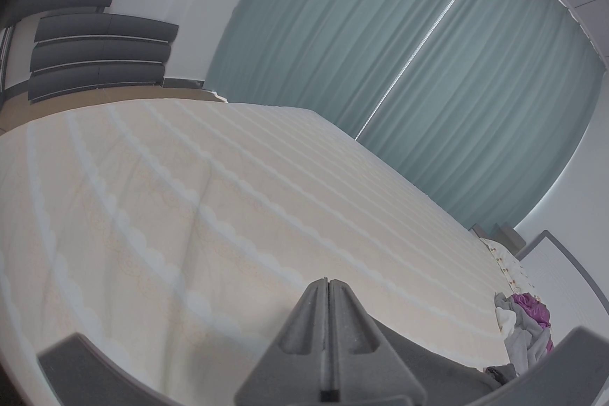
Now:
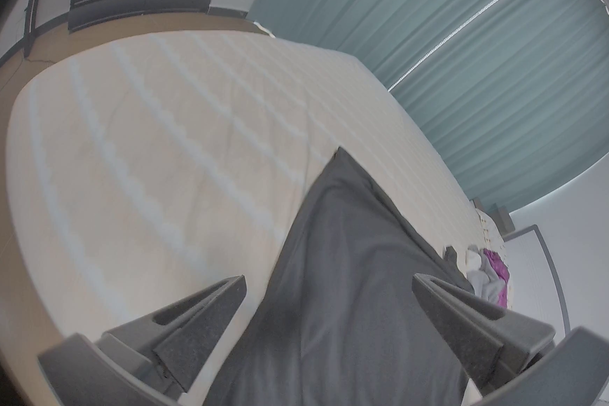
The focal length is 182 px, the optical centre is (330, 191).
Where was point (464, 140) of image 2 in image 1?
[448, 169]
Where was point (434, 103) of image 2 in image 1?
[407, 139]
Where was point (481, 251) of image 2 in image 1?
[511, 301]
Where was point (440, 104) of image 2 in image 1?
[413, 139]
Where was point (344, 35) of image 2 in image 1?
[300, 89]
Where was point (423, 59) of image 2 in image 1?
[384, 96]
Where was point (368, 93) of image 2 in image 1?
[328, 146]
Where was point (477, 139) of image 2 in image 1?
[461, 164]
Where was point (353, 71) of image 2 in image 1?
[309, 124]
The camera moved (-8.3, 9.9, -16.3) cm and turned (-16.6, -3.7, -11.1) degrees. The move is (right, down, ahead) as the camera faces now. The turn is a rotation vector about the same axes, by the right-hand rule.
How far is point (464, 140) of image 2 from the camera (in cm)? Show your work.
Same point in image 1: (448, 169)
Lens distortion: too large to triangulate
Depth ≈ 126.8 cm
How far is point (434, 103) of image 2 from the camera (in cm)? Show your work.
Same point in image 1: (407, 139)
Lens distortion: too large to triangulate
Depth ≈ 122.4 cm
